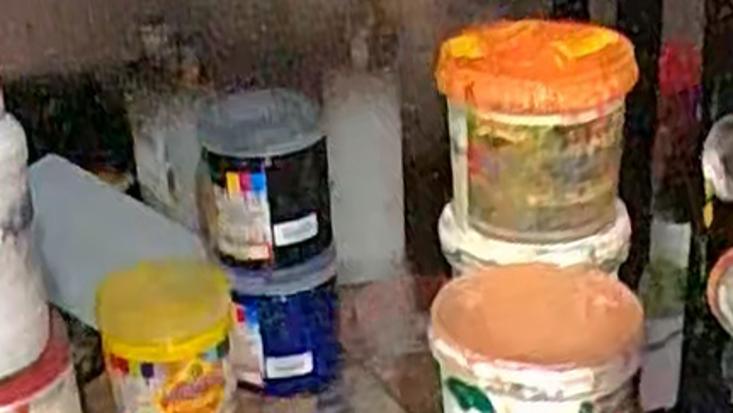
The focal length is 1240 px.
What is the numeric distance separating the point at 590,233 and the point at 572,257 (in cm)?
2.1

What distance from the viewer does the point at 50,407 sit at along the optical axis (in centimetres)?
71.2

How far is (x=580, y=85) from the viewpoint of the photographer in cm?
78.6

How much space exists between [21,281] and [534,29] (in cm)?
41.1

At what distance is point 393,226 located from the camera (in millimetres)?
1119

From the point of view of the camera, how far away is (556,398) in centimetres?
71.3

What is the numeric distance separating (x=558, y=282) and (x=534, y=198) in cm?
5.8

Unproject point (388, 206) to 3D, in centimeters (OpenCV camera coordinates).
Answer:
(2.0, 0.0, 109.7)

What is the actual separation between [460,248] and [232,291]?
0.172 m

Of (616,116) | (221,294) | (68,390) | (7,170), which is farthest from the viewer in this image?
(221,294)

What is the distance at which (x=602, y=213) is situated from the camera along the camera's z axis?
832 mm

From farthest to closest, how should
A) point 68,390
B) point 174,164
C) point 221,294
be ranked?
point 174,164
point 221,294
point 68,390

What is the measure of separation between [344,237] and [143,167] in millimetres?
206

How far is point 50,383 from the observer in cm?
70.0

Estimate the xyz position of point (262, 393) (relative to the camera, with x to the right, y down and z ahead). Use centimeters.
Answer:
(-7.8, 14.0, 92.6)

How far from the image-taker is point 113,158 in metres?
1.067

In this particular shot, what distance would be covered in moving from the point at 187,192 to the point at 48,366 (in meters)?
0.357

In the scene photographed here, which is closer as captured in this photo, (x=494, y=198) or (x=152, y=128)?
(x=494, y=198)

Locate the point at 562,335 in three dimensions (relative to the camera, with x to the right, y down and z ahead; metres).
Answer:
(0.128, 0.085, 0.812)

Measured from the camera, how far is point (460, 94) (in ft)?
2.673

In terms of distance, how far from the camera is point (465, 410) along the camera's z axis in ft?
2.447

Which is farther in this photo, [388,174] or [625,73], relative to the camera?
[388,174]

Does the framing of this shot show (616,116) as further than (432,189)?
No
